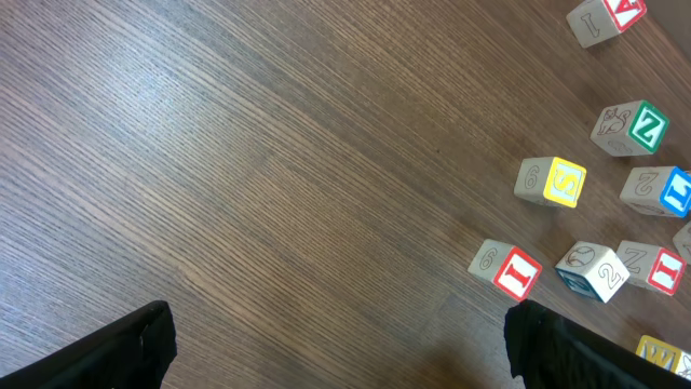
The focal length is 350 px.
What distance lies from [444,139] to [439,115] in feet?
0.06

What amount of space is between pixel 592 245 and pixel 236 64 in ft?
0.95

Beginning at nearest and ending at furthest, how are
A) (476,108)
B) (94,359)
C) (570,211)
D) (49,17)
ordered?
(94,359) < (49,17) < (476,108) < (570,211)

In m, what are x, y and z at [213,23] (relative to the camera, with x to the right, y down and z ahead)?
(-0.083, -0.108, 0.217)

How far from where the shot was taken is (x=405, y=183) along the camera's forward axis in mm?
249

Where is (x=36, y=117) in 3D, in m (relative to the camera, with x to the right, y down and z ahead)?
(-0.178, -0.045, 0.199)

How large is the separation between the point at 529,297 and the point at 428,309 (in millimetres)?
87

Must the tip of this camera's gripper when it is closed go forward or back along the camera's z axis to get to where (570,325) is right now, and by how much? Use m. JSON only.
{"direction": "back", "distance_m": 0.020}

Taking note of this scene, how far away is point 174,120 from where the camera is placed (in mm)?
215

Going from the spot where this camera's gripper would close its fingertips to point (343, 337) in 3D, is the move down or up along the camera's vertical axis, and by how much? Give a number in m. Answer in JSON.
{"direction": "down", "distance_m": 0.065}

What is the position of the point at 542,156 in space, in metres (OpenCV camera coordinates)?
(0.153, -0.031, 0.273)

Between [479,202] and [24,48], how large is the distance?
0.30 meters

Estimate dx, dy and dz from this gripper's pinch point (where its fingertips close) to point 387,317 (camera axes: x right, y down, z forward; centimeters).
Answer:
(3.0, 5.3, 15.4)

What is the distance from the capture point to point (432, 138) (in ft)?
0.83

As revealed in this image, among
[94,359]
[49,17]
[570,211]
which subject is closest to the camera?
[94,359]

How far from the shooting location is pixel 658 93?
29.5cm

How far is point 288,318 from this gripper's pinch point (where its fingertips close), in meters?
0.15

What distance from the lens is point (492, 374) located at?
0.887 feet

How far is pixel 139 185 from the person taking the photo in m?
0.21

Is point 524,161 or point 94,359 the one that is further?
point 524,161

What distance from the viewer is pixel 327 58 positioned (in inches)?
9.20

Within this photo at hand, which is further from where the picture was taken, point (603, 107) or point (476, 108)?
point (603, 107)

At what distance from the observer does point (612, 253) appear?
0.26 meters

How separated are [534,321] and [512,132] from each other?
21.3cm

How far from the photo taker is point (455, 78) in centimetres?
25.4

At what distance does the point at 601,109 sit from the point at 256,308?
0.31 metres

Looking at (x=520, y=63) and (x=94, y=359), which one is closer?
(x=94, y=359)
